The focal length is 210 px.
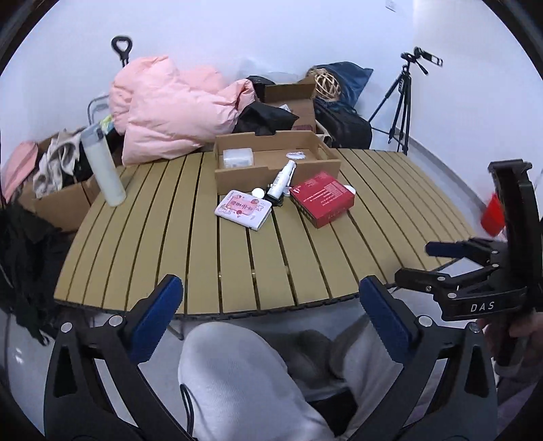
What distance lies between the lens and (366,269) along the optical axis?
34.8 cm

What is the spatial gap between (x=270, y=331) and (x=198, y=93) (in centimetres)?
85.6

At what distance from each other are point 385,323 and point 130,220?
512 millimetres

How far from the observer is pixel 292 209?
456mm

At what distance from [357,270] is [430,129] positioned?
2.40 metres

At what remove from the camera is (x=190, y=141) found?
585 mm

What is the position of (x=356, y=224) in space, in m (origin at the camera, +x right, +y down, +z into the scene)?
(0.191, 0.017, 0.433)

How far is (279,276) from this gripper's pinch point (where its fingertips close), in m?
0.22

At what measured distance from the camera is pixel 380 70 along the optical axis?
37.44 inches

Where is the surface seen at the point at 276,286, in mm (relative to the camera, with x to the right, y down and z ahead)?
(11, 113, 325)

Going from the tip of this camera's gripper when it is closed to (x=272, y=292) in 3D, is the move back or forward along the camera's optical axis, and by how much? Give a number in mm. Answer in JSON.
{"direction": "forward", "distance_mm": 185}

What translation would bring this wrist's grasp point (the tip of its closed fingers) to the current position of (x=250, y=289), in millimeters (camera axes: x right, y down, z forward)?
(-30, 82, 188)

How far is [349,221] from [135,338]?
443 millimetres

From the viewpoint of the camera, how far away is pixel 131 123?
50.5cm

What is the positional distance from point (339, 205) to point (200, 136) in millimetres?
453

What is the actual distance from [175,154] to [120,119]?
32.6 centimetres

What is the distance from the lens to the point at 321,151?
584mm

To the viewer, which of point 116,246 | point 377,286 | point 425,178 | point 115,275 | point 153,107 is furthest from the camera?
point 425,178

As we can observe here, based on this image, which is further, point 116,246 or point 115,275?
point 116,246

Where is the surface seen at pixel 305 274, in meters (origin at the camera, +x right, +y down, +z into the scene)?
(0.062, 0.099, 0.342)

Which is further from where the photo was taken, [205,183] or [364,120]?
[364,120]

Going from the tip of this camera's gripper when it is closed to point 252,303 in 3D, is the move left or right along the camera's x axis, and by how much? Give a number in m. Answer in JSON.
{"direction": "left", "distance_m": 0.025}

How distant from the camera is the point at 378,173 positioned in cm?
59.4

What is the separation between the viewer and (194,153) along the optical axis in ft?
2.10

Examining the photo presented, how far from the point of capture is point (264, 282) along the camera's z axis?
0.33 metres

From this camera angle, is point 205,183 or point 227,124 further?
point 227,124

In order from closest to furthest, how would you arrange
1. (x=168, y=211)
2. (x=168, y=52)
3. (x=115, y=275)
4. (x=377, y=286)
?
(x=377, y=286)
(x=115, y=275)
(x=168, y=211)
(x=168, y=52)
